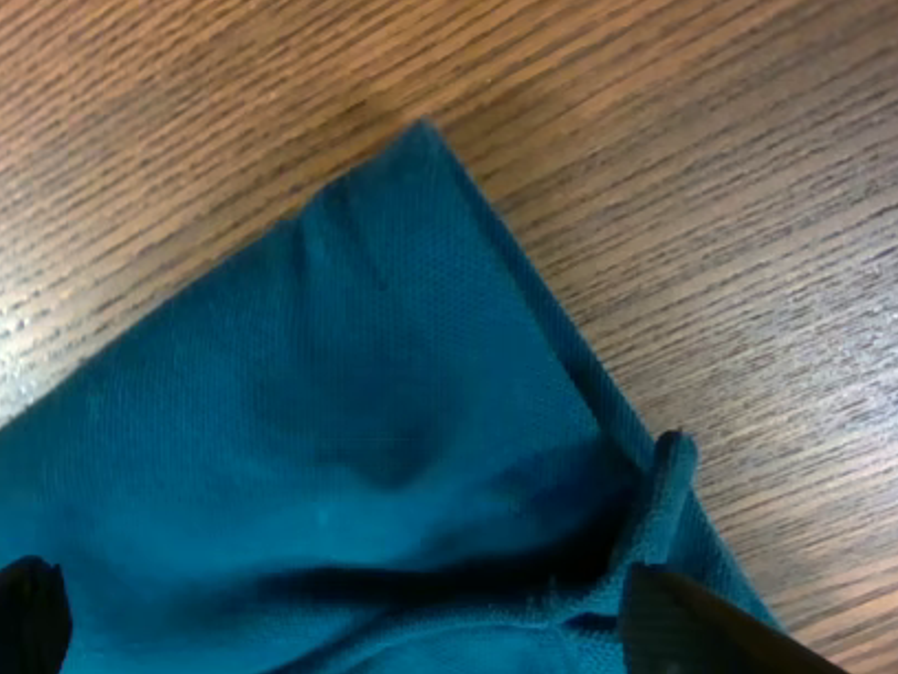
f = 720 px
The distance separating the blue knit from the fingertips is 0.05 metres.
